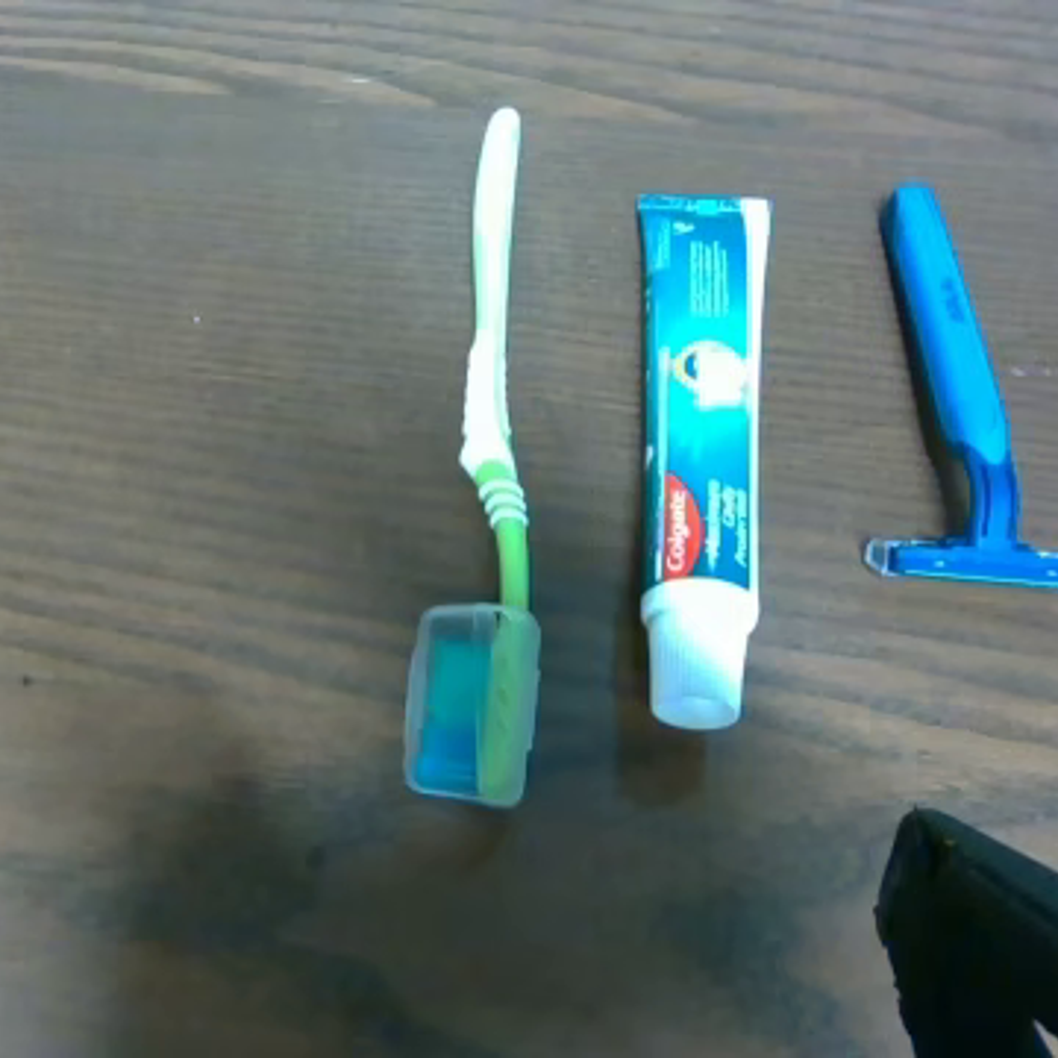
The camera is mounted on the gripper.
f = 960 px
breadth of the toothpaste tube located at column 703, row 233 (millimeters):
22
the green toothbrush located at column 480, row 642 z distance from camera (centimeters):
18.2
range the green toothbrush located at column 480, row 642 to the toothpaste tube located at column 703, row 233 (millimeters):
122
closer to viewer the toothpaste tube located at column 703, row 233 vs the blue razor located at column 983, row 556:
blue razor
